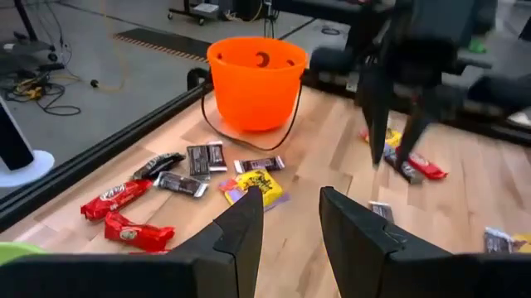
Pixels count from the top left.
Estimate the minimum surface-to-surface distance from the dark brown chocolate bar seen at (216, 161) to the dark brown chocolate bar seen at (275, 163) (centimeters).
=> ~1.3 centimetres.
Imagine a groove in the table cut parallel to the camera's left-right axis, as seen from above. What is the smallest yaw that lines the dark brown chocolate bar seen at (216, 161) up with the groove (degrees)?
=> ~75 deg.
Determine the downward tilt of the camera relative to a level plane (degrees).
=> ~39 deg.
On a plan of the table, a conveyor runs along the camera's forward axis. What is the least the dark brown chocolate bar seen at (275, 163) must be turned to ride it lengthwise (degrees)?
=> ~74 deg.
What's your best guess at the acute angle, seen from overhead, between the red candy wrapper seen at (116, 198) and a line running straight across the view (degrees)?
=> ~52 deg.
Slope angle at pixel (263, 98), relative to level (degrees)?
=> ~82 deg.
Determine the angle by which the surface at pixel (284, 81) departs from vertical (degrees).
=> ~8 deg.
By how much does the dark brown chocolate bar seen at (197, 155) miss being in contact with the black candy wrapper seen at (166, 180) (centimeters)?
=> ~1.2 centimetres.
